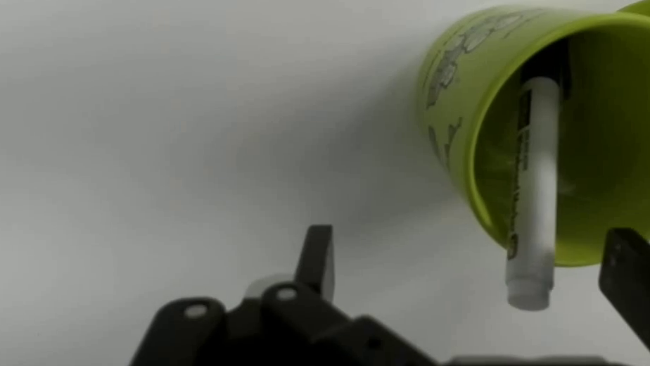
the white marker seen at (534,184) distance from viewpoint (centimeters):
16.8
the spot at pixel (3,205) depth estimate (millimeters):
263
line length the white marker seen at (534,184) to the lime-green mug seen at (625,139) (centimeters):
5.7
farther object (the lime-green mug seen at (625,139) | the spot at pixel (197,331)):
lime-green mug seen at (625,139)
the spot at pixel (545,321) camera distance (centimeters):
29.6
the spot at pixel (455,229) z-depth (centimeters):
27.3
